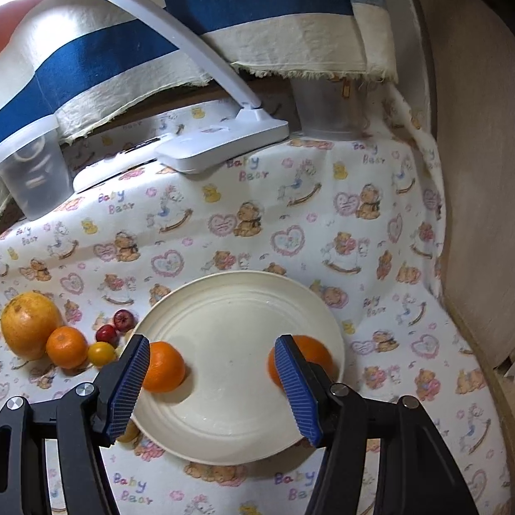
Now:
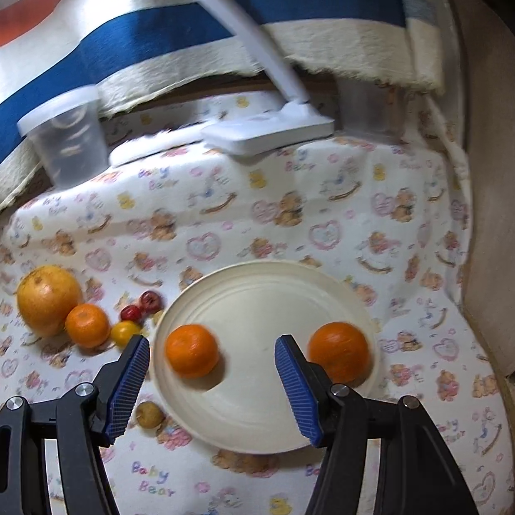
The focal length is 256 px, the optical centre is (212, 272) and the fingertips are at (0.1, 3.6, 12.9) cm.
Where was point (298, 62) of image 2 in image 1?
[244, 67]
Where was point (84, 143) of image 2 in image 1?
[47, 173]
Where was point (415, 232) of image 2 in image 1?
[384, 228]
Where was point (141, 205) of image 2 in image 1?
[104, 230]
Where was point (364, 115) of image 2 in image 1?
[320, 112]
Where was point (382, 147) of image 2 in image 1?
[341, 144]
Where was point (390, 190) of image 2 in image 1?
[353, 188]
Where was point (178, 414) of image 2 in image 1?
[149, 429]
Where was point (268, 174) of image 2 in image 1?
[221, 187]
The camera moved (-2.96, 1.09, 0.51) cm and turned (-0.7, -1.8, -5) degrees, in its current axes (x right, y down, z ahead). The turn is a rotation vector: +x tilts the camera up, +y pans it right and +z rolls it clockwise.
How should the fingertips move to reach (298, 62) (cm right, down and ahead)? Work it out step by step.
Same point in image 1: (244, 67)
Lens distortion: too large to triangulate
Depth by eye ≈ 16.8 cm
Right of the camera ≈ 8.0 cm
Down from the camera ≈ -19.6 cm
Offset = (right, down, depth) - fingertips = (8.0, -19.6, 16.8) - (0.1, 3.6, 12.9) = (7.9, -23.2, 3.9) cm
Between the fingers? no
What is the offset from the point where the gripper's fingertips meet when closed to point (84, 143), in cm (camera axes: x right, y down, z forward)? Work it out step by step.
Same point in image 1: (47, 173)
Lens distortion: too large to triangulate
Depth by eye ≈ 23.1 cm
Right of the camera ≈ -14.2 cm
Down from the camera ≈ -14.3 cm
Offset = (right, down, depth) - fingertips = (-14.2, -14.3, 23.1) - (0.1, 3.6, 12.9) = (-14.3, -17.9, 10.2) cm
Between the fingers? no
